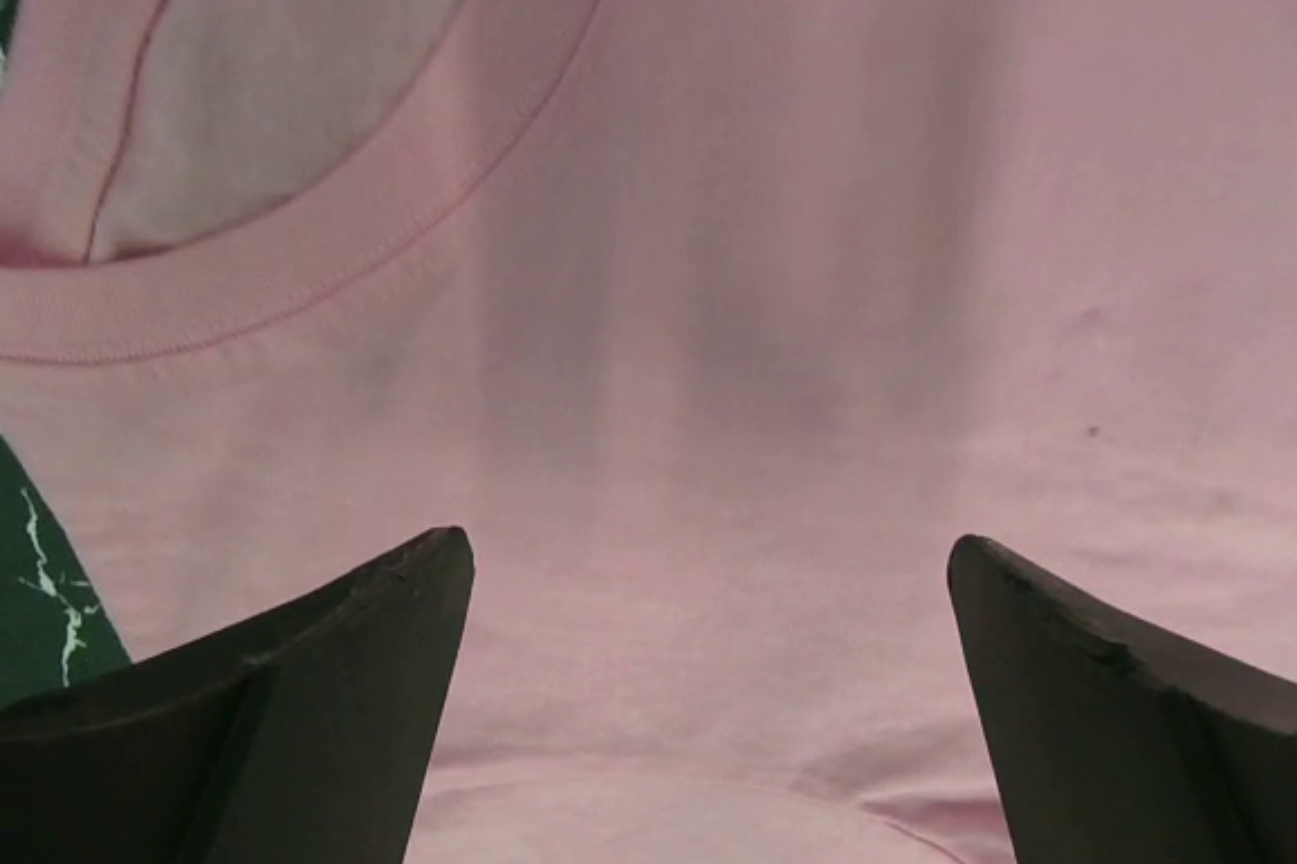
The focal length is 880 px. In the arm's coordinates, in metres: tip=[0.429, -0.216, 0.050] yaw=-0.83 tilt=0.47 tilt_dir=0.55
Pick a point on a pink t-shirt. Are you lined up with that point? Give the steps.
Pink t-shirt: pixel (725, 252)
Where the gripper would land: (696, 467)
Offset right in the image ≈ 0.006 m
Offset up in the image ≈ 0.045 m
Image right, in the arm's axes = (cos(yaw), sin(yaw)) = (cos(-0.83), sin(-0.83)) = (0.675, -0.738)
Image up, in the arm's axes = (-sin(yaw), cos(yaw)) = (0.738, 0.675)
Move = offset right × image right + offset up × image up = 0.006 × (0.675, -0.738) + 0.045 × (0.738, 0.675) = (0.037, 0.026) m
Target = tip + move = (0.429, -0.216) + (0.037, 0.026) = (0.466, -0.190) m
Distance to move = √(0.037² + 0.026²) = 0.045 m
Lined up (within 0.02 m)? 0.045 ≥ 0.02, so no
